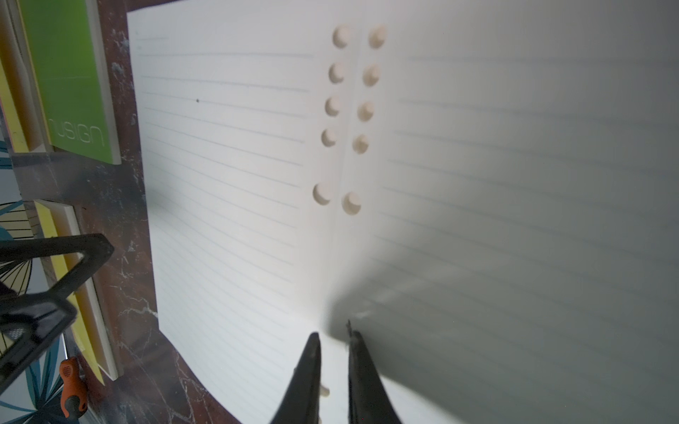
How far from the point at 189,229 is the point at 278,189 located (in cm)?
7.8

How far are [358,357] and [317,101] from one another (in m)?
0.08

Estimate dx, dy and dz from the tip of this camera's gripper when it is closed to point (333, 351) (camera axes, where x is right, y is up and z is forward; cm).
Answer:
(-0.1, -0.7, 0.9)

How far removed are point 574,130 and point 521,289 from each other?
0.04 metres

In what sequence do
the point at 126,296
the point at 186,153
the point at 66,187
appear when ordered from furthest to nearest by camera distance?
the point at 66,187 > the point at 126,296 > the point at 186,153

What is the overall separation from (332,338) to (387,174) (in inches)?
2.77

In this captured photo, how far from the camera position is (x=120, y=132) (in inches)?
6.69

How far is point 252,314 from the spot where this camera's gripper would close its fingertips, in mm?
53

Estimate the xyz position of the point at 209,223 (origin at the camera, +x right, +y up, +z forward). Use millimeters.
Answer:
(-66, -7, 127)

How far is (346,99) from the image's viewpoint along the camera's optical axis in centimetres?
7.6

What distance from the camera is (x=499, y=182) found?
63 millimetres

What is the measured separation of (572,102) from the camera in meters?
0.05

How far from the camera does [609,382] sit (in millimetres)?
61

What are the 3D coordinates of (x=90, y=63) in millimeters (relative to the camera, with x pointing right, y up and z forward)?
(-166, 92, 162)

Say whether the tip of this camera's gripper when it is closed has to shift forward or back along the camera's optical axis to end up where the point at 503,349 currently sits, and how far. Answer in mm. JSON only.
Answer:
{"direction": "back", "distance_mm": 24}

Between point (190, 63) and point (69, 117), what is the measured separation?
0.18 metres

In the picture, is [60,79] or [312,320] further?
[60,79]

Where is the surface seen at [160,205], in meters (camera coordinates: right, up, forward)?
(-0.115, 0.002, 0.158)

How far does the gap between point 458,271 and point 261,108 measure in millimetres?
88

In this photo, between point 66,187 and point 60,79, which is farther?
point 66,187

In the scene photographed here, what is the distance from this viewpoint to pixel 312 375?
7.1 centimetres

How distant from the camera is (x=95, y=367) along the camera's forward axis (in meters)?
0.33

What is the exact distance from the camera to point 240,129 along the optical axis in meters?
0.10

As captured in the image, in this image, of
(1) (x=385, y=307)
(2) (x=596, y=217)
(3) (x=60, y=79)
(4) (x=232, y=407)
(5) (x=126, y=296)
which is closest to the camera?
(2) (x=596, y=217)

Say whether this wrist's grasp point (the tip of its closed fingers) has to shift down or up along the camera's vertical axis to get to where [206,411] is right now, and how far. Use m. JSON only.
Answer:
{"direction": "down", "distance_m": 0.099}

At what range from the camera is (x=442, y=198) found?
7.0 cm
